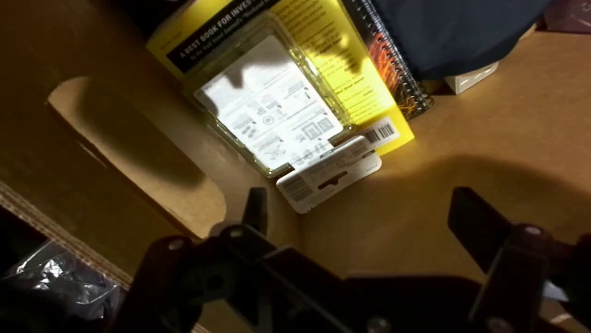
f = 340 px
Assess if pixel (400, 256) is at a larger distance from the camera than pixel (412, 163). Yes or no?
no
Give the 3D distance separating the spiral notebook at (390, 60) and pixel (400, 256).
approximately 16.9cm
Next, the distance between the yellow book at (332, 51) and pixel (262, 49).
approximately 5.7cm
